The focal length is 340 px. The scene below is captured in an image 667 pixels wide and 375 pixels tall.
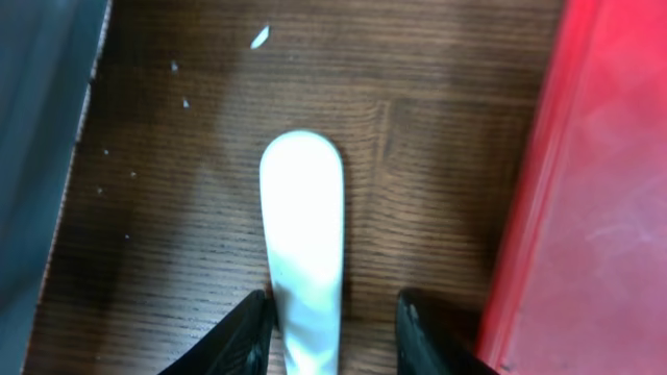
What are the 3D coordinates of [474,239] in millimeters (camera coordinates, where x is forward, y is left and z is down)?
(95, -39, 14)

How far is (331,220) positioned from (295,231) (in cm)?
1.0

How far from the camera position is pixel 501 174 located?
0.092 metres

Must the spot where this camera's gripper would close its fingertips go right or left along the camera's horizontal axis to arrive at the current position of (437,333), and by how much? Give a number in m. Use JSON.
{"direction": "right", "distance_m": 0.022}

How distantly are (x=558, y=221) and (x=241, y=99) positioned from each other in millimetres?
94

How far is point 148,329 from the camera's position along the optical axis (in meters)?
0.101

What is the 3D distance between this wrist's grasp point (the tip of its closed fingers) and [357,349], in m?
0.017

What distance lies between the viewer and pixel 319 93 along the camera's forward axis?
3.61 inches

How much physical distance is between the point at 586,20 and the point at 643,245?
0.207 ft

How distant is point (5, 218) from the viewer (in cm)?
8.7

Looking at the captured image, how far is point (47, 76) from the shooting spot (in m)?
0.085

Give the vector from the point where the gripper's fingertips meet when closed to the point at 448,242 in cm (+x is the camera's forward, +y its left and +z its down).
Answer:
(0.0, -3.3, -1.8)

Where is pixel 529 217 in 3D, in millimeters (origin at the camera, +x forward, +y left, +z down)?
(92, -54, 8)

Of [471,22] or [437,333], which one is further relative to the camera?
[471,22]

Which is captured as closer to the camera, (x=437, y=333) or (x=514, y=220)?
(x=437, y=333)

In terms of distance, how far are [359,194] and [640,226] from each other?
7.8 centimetres

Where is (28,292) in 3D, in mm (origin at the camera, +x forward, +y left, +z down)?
(98, 90, 31)

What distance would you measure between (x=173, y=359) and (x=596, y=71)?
0.145m

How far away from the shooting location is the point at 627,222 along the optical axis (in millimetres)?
92

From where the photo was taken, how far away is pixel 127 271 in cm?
9.9

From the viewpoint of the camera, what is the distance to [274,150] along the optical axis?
9.0 cm

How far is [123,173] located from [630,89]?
14.1 centimetres

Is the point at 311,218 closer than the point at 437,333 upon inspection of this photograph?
No

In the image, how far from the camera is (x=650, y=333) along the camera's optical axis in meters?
0.095
